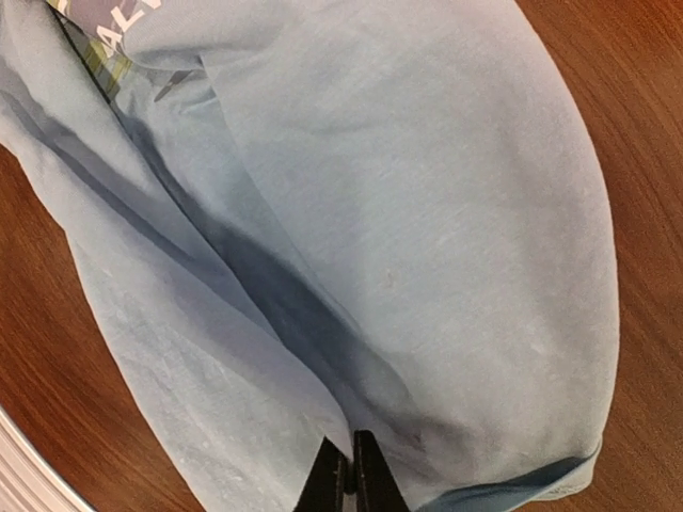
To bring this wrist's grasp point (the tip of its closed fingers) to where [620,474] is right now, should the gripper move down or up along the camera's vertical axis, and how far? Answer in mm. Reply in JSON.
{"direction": "down", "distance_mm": 55}

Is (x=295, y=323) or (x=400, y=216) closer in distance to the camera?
(x=400, y=216)

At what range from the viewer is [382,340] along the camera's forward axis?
93 millimetres

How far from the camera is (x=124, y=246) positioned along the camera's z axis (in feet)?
0.288

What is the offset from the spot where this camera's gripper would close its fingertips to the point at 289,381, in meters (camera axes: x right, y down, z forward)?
(-0.018, -0.018, 0.007)

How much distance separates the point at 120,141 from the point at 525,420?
0.147 m

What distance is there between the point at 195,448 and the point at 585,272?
132mm

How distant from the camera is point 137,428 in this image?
0.390 feet

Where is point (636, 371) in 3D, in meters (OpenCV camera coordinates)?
(0.125, 0.051, 0.115)

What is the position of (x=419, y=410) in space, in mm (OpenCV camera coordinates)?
(21, 44, 94)

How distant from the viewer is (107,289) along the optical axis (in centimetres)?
10.5

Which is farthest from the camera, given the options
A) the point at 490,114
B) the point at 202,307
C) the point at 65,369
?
the point at 65,369

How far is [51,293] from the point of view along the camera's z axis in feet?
0.376

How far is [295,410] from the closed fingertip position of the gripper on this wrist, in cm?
2.1

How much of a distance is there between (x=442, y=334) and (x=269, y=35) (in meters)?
0.084

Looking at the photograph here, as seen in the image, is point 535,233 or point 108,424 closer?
point 535,233

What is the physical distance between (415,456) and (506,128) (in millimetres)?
95

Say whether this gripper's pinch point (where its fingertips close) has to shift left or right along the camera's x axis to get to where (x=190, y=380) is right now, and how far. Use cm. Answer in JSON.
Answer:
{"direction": "left", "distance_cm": 5.3}

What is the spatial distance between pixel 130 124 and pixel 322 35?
74 millimetres

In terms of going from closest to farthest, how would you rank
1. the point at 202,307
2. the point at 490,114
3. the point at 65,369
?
the point at 490,114
the point at 202,307
the point at 65,369

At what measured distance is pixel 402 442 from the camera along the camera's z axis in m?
0.100

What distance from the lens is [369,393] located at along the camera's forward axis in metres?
0.102

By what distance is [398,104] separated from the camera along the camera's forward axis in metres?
0.077

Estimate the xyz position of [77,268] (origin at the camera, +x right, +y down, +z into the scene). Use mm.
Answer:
(-97, 5, 106)

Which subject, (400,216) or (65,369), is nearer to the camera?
(400,216)

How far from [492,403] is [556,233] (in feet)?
0.155

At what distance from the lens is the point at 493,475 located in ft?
0.299
